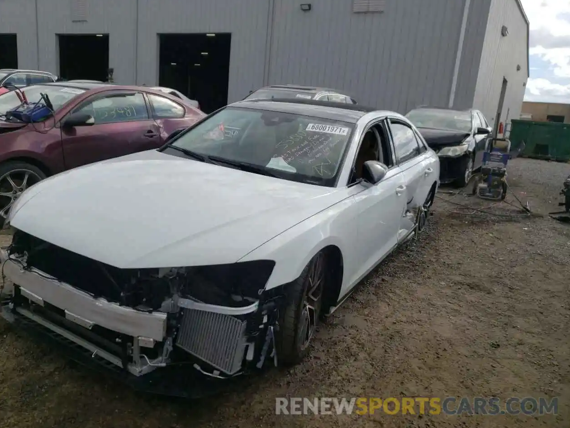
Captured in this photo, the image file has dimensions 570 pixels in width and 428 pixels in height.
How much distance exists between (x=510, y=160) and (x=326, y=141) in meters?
15.5

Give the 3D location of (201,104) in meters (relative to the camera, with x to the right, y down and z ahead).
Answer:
(-5.30, -6.97, 29.22)

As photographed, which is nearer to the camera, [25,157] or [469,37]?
[25,157]

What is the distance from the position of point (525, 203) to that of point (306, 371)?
23.4 ft

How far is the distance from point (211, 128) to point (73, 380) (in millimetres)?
2167

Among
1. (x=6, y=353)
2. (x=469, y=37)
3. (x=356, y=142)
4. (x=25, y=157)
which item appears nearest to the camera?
(x=6, y=353)

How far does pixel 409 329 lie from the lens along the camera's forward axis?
346cm

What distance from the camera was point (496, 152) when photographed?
808cm

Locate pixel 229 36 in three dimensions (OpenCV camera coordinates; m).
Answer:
(-2.46, -7.88, 20.27)

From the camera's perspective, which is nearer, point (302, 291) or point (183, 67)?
point (302, 291)

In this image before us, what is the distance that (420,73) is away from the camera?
13267 millimetres

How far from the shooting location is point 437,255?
5162mm

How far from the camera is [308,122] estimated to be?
3578 millimetres

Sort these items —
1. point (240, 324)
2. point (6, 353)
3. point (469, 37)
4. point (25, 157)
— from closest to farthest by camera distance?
point (240, 324) → point (6, 353) → point (25, 157) → point (469, 37)

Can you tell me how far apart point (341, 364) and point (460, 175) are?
6.80m

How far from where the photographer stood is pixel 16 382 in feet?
8.04

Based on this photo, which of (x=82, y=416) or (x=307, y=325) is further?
(x=307, y=325)

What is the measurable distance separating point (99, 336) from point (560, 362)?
3.04 metres

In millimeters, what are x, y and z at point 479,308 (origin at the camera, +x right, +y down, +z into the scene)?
(1675, 809, 3939)

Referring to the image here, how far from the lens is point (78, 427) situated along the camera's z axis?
2.17 m

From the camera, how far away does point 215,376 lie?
7.19ft

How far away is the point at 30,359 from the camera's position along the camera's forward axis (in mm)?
2637

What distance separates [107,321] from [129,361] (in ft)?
0.70
